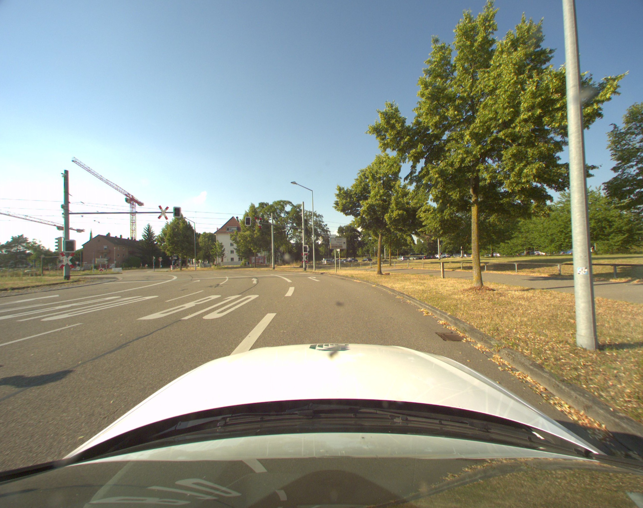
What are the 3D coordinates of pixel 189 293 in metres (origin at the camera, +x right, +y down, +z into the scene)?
(-6.38, 1.89, 11.28)

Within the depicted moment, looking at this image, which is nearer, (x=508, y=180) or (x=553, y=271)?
(x=508, y=180)

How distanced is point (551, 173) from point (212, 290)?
536 inches

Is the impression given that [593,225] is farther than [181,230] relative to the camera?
No

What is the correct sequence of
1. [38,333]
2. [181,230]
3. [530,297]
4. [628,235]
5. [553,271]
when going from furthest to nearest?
[181,230] > [628,235] > [553,271] > [530,297] > [38,333]

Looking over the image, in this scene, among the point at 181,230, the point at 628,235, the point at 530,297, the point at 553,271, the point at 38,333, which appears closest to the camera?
the point at 38,333

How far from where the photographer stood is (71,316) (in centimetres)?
687

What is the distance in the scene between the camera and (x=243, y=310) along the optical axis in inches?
283

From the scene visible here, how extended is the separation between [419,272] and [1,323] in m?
20.4

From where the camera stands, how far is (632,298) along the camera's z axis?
6514mm

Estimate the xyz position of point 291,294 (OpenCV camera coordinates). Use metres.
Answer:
(-1.47, 1.76, 10.27)

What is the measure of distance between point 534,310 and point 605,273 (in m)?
10.1

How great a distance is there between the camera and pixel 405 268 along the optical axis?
24989 millimetres

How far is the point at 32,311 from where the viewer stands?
7.74 meters

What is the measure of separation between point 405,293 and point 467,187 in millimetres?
4236

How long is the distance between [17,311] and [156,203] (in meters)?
16.7

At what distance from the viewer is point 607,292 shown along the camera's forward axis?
7.49 metres

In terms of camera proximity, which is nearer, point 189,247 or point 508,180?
point 508,180

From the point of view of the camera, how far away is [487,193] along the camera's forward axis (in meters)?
8.76

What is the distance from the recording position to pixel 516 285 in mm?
9684

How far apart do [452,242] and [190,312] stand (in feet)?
65.8

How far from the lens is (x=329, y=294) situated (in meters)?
9.78

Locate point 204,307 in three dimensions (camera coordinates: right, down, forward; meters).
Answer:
(-3.95, 1.78, 7.83)
